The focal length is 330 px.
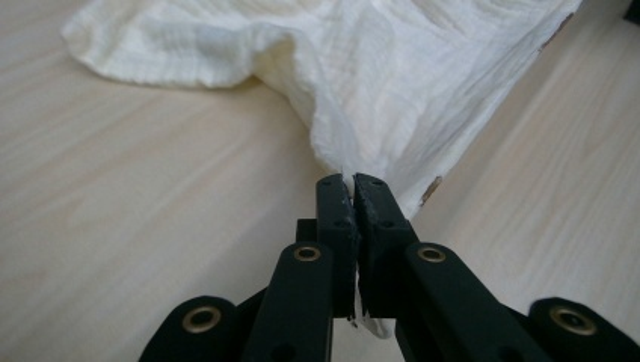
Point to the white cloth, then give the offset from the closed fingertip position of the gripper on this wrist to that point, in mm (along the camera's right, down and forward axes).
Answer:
(393, 68), offset (39, -83, 106)

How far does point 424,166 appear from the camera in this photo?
179 mm

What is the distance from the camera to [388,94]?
20.9 cm

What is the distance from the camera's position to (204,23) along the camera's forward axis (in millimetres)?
227

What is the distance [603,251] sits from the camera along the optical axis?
0.173 m

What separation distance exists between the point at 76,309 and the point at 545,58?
1.075 ft

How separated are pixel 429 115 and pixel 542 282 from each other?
0.110 metres

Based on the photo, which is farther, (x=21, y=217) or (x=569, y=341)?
(x=21, y=217)

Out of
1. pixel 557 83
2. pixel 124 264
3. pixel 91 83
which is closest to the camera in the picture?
pixel 124 264

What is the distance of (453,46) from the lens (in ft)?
0.775

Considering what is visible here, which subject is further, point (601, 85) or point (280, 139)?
point (601, 85)

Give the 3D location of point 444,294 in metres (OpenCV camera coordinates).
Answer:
(0.023, 0.021, 0.059)

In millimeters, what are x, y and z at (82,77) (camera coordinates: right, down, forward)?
(-150, -66, 205)

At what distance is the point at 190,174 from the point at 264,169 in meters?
0.040

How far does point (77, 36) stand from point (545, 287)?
31.7 centimetres

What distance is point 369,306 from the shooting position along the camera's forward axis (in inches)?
3.11

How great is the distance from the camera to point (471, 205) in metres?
0.181

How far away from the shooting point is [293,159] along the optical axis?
7.37 inches
